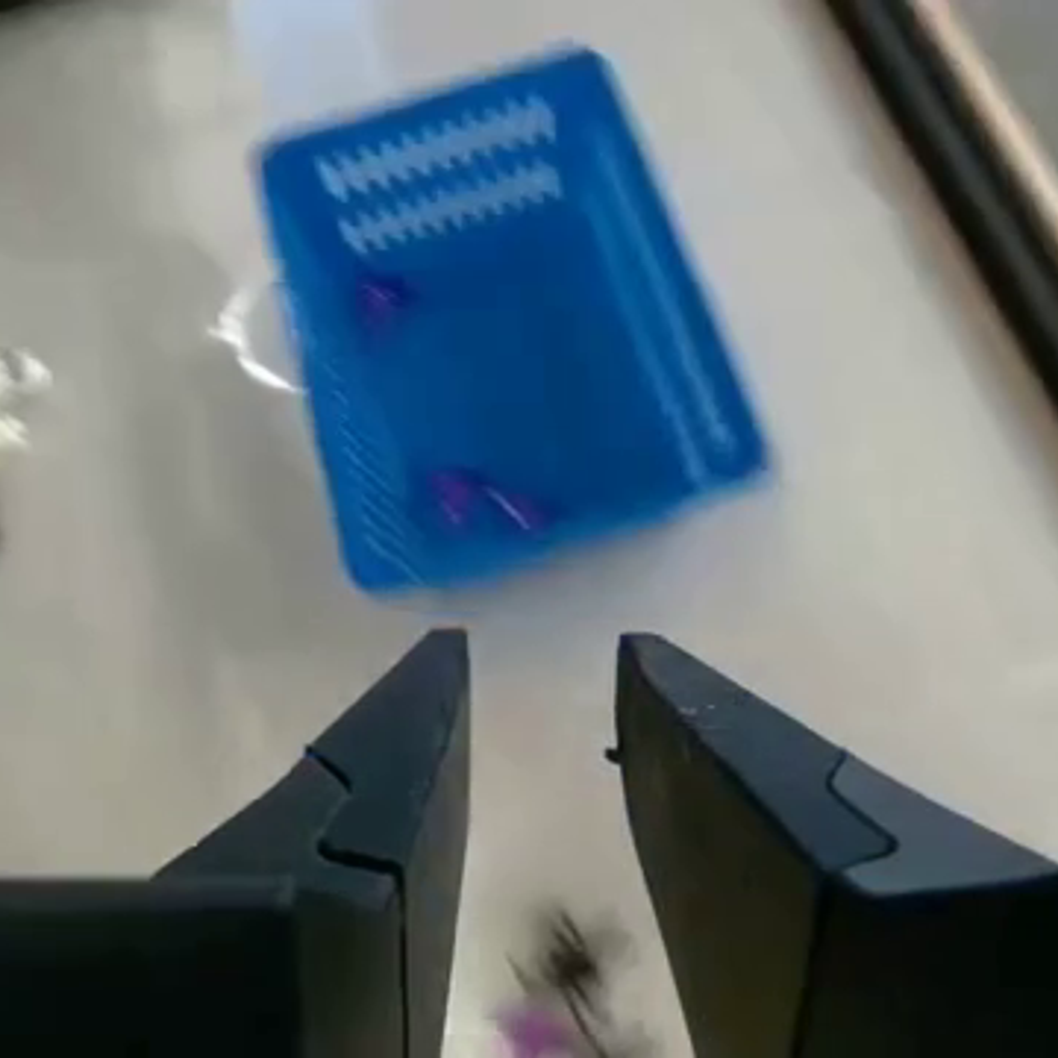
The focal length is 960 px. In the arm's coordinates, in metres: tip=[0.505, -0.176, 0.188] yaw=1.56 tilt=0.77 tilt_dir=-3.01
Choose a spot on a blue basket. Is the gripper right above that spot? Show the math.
Blue basket: pixel (527, 401)
Where the gripper would land: (595, 836)
Offset right in the image ≈ -0.015 m
Offset up in the image ≈ 0.138 m
Image right, in the arm's axes = (cos(yaw), sin(yaw)) = (cos(1.56), sin(1.56)) = (0.011, 1.000)
Image up, in the arm's axes = (-sin(yaw), cos(yaw)) = (-1.000, 0.011)
Move = offset right × image right + offset up × image up = -0.015 × (0.011, 1.000) + 0.138 × (-1.000, 0.011) = (-0.138, -0.013) m
Target = tip + move = (0.505, -0.176) + (-0.138, -0.013) = (0.367, -0.189) m
Length of the move = √((-0.138)² + (-0.013)²) = 0.139 m
Lined up (within 0.02 m)? 0.139 ≥ 0.02, so no
